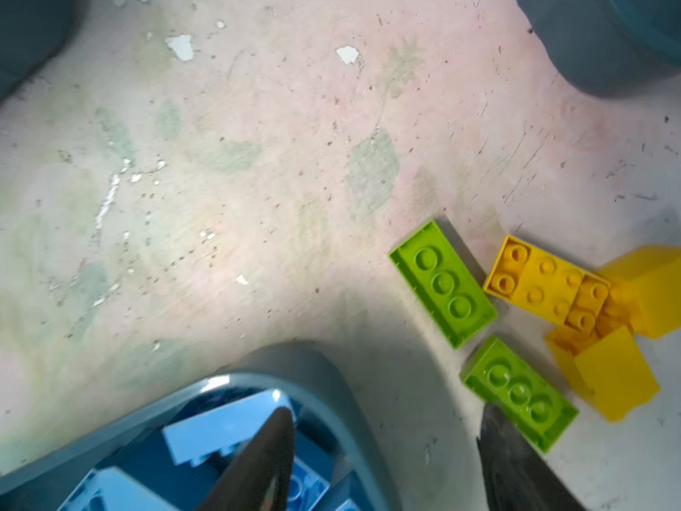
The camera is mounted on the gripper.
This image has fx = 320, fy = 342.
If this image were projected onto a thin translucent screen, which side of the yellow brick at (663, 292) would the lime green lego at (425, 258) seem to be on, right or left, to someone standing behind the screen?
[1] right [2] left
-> [1]
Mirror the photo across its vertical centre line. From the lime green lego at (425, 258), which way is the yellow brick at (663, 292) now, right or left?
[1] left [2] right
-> [1]
